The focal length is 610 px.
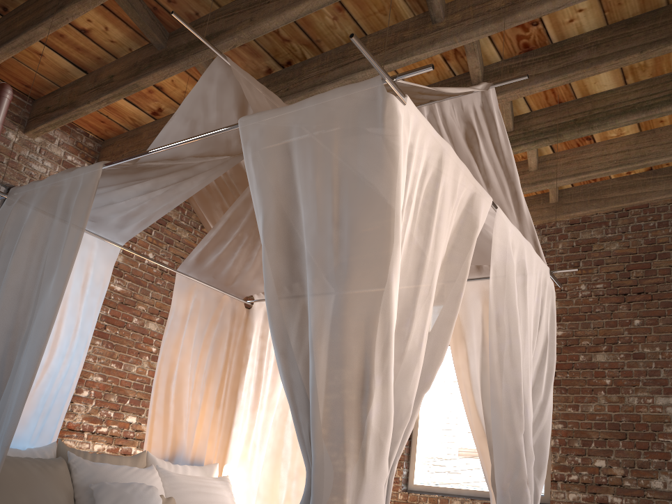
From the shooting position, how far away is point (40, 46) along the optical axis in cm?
426

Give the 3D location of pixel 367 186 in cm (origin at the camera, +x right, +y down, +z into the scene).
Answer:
(9, -20, 189)

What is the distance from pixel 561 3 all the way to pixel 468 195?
1.40 m

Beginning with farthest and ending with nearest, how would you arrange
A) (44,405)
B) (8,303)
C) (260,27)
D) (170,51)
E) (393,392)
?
(170,51), (260,27), (44,405), (8,303), (393,392)

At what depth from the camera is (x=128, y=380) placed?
5143mm

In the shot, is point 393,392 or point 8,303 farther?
point 8,303

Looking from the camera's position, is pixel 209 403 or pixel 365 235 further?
pixel 209 403

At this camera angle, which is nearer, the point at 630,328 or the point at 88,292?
the point at 88,292

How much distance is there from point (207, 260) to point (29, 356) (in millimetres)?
1651

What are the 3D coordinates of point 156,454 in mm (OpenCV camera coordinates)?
(-1102, 1250, 3760)

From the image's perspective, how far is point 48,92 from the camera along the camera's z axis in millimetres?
4718

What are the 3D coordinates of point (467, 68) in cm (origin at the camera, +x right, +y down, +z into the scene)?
(85, -118, 405)

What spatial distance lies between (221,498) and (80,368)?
1155 mm

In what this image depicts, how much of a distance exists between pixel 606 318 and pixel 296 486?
274cm

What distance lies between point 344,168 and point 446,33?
190cm

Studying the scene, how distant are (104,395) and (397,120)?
3954 millimetres

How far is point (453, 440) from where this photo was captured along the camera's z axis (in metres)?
5.15

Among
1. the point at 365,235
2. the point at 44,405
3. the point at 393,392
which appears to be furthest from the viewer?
the point at 44,405

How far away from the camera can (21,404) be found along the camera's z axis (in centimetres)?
238

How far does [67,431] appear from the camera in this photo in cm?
465

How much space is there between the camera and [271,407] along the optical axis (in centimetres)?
413

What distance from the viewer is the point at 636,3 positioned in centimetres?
344

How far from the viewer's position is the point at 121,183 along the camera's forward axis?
3.25 metres
